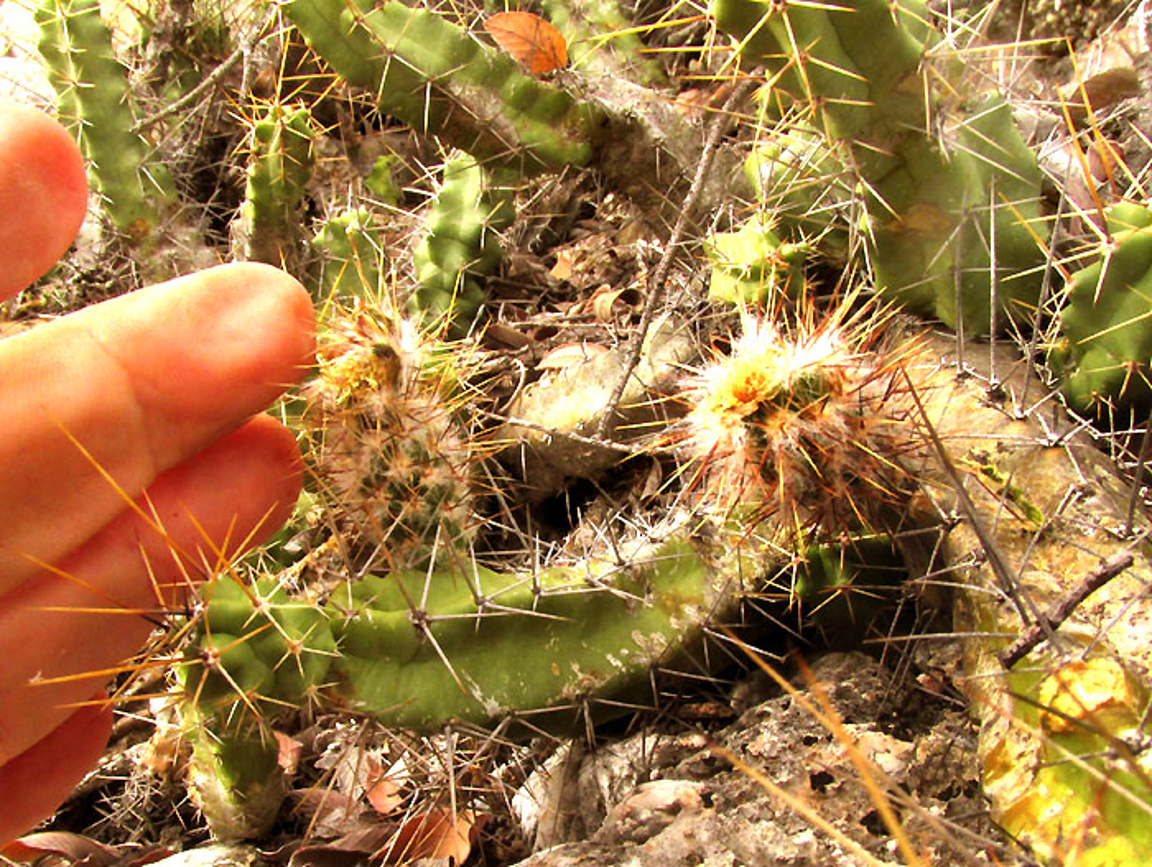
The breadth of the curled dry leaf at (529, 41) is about 0.9 cm.
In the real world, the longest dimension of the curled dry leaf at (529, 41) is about 1.7 cm.
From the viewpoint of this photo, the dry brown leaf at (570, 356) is 25.2 cm away.
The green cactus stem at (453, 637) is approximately 2.1 cm in width.
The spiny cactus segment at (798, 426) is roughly 2.8 cm across.
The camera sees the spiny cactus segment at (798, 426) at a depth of 15.2 cm.
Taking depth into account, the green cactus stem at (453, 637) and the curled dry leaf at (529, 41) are 12.0 cm apart.
